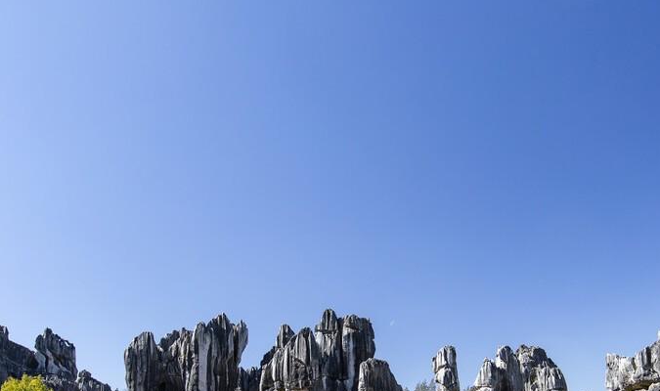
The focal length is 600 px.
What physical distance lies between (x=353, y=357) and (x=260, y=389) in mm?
12377

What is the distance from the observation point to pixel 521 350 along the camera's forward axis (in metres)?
65.6

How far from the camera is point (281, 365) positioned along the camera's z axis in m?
53.3

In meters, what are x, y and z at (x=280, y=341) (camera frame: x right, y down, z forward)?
(-5.53, 17.03, 69.17)

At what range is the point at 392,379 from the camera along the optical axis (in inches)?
2076

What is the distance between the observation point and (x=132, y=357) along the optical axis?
6610 cm

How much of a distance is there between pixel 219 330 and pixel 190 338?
3088 millimetres

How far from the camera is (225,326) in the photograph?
67677mm

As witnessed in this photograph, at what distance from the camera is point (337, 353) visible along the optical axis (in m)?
63.8

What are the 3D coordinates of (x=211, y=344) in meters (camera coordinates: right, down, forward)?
(-12.30, 16.06, 64.78)

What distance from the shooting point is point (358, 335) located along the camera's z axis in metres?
65.0

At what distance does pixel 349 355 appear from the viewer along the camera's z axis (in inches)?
2506

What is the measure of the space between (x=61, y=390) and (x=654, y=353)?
5981cm

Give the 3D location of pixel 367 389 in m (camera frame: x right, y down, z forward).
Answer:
(3.34, 17.26, 51.67)

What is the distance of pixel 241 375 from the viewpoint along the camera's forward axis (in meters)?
64.8
